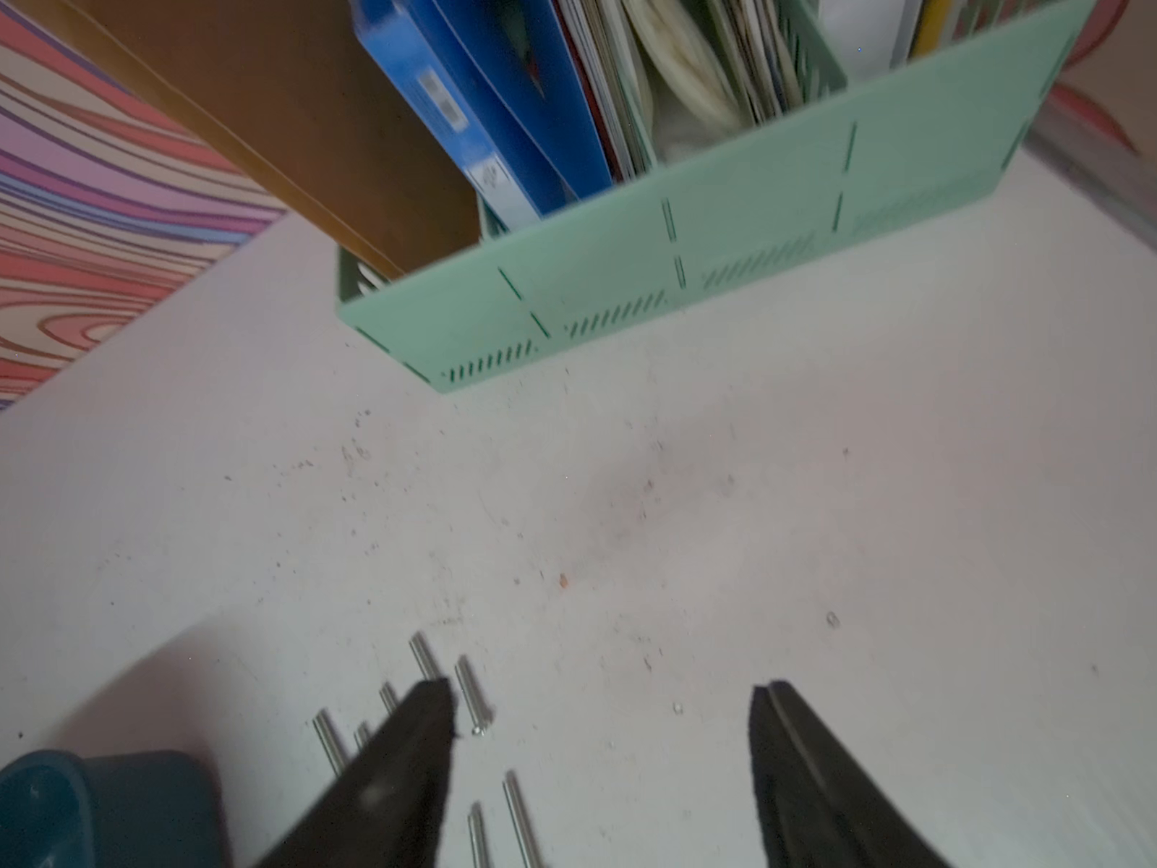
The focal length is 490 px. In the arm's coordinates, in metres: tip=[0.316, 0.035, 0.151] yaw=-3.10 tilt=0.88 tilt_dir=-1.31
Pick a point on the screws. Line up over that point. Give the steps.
Screws: at (471, 696)
Going straight down, the gripper lands at: (698, 675)
Gap right in the picture ≈ -0.112 m
Gap up in the picture ≈ -0.010 m
Picture right, in the arm's axes = (cos(yaw), sin(yaw)) = (cos(-3.10), sin(-3.10)) = (-0.999, -0.042)
Picture up, in the arm's axes = (-sin(yaw), cos(yaw)) = (0.042, -0.999)
Move = gap right × picture right + gap up × picture up = -0.112 × (-0.999, -0.042) + (-0.010) × (0.042, -0.999) = (0.111, 0.015) m
Goal = tip + move = (0.316, 0.035) + (0.111, 0.015) = (0.427, 0.050) m
Length of the move = √(0.111² + 0.015²) = 0.112 m
Lined up before the move (within 0.02 m)? 0.112 ≥ 0.02, so no
